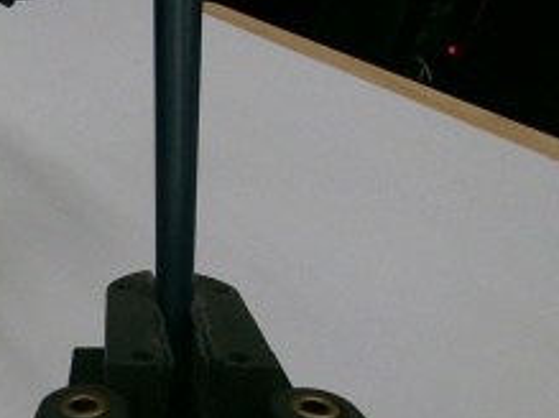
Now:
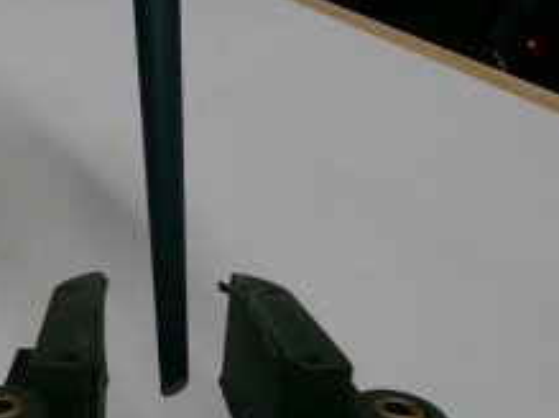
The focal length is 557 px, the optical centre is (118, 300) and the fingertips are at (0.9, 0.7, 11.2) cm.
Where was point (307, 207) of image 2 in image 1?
[217, 210]
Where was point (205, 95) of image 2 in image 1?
[123, 107]
